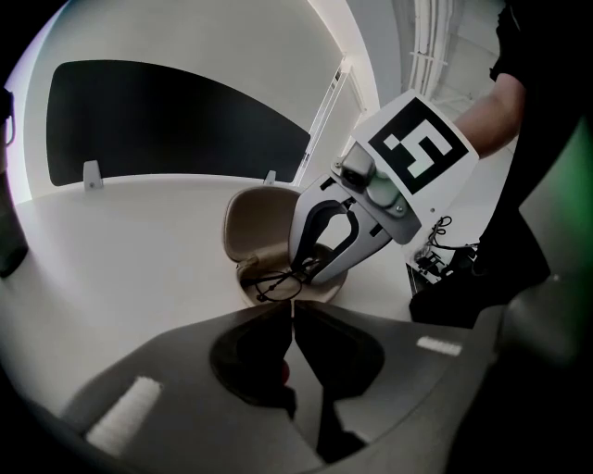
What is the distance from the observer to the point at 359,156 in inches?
3.70

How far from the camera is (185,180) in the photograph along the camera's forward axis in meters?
0.30

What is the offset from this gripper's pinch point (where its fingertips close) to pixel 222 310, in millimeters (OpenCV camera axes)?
(-79, 21, 9)

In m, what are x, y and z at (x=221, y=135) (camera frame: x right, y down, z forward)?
(-0.199, -0.271, 0.306)

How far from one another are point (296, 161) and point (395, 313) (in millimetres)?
641

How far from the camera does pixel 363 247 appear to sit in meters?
0.12

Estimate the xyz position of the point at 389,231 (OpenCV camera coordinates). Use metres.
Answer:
(0.084, -0.003, 0.111)

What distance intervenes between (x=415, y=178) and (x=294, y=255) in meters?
0.13

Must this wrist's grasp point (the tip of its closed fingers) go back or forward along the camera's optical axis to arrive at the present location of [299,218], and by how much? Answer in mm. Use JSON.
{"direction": "forward", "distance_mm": 44}

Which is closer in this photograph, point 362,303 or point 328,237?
point 362,303

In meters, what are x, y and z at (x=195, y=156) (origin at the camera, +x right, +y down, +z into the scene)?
(-0.261, -0.205, 0.289)

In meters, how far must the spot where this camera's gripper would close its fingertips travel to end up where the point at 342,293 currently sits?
0.12

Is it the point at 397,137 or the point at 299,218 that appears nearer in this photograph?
the point at 397,137

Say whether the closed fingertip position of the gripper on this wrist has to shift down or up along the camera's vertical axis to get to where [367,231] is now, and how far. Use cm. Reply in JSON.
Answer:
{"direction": "up", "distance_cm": 5.7}

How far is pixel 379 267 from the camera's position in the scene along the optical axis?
1.104 ft

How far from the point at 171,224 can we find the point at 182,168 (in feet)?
0.70

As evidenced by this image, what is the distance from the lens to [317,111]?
75.9 cm

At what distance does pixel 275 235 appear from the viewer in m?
0.17

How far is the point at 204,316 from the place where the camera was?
10.6cm

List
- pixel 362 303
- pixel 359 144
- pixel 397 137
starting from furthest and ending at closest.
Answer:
pixel 362 303 > pixel 359 144 > pixel 397 137

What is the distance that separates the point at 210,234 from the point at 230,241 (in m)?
0.09

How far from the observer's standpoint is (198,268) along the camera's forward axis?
0.471 feet

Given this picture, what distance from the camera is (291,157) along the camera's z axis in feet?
1.81

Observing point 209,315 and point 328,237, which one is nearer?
point 209,315

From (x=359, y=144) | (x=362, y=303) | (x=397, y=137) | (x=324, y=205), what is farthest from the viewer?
(x=362, y=303)

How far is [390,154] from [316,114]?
1.03 metres

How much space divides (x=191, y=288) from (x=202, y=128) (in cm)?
36.9
